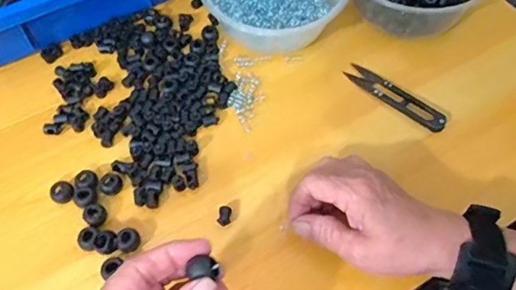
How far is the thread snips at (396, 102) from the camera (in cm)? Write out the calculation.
Edges: (344, 71), (441, 131)
Actual size ≈ 10.3 cm
Size in the image = sqrt((441 - 344)^2 + (131 - 71)^2) = 114 px
Focal length ≈ 480 px
Depth = focal length * actual size / size in the image = 480 * 10.3 / 114 = 43.4 cm
